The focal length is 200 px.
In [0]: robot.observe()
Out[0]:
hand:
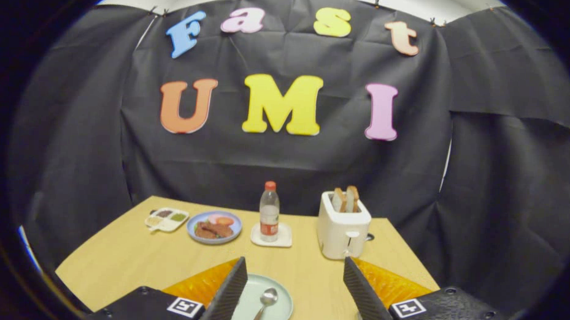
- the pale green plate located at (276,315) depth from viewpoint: 291 millimeters
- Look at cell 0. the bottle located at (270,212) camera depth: 579 millimeters
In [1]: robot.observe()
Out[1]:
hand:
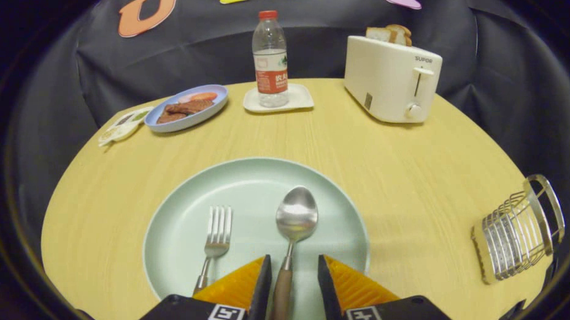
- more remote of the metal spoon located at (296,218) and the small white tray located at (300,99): the small white tray
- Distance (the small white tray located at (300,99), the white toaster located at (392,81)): 203 millimeters
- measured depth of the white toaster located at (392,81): 257 millimeters
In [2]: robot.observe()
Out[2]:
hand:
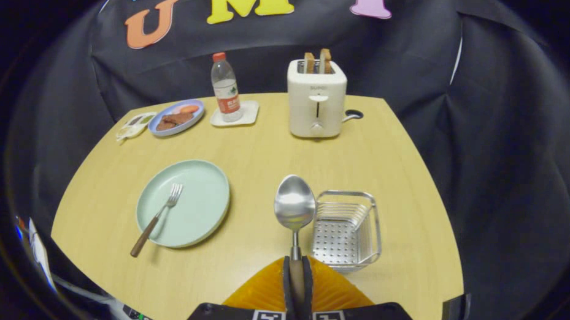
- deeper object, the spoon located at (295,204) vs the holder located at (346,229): the holder
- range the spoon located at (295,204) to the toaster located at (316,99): 283 millimeters
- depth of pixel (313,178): 383 millimeters
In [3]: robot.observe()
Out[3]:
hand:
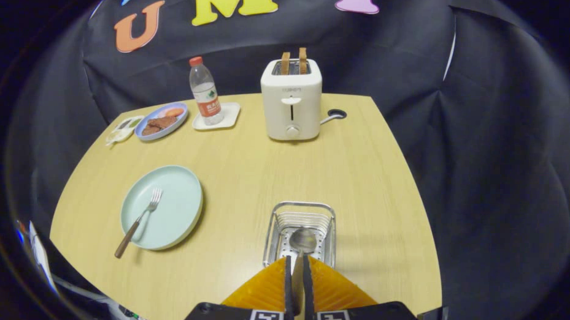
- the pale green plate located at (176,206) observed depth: 340 millimeters
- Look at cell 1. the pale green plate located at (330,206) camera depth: 183 millimeters
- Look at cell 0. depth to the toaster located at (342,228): 479 millimeters
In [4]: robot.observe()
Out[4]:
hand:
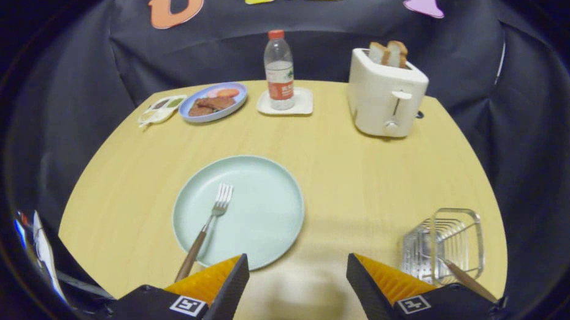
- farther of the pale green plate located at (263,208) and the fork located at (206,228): the pale green plate
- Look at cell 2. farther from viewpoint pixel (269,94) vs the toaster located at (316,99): pixel (269,94)
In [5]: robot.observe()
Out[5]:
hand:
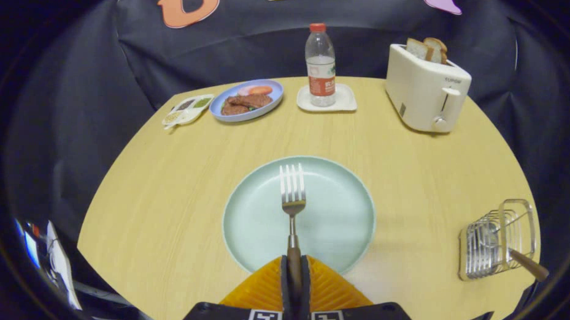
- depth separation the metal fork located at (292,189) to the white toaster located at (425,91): 58 millimeters
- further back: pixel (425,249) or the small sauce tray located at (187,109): the small sauce tray located at (187,109)
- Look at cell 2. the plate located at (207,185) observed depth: 373 millimeters
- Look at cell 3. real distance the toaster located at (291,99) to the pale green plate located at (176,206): 330 millimeters
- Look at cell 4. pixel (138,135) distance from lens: 499 millimeters
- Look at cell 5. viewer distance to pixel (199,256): 244 millimeters
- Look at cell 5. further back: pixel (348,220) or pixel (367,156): pixel (367,156)
